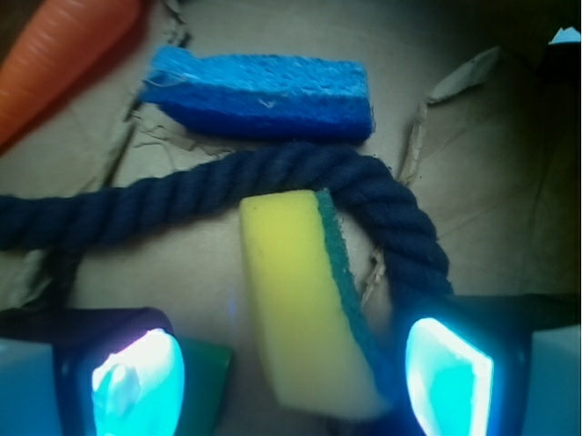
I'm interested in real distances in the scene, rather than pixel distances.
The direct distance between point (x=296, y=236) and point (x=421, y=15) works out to 10.4 centimeters.
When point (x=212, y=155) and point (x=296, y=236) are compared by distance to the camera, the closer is point (x=296, y=236).
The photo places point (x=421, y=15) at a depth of 11.0 centimeters.
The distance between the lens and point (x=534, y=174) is 10.2 centimeters.
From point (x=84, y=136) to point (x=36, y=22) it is 4.3 centimeters.
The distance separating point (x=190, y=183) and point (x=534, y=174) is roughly 12.1 centimeters.
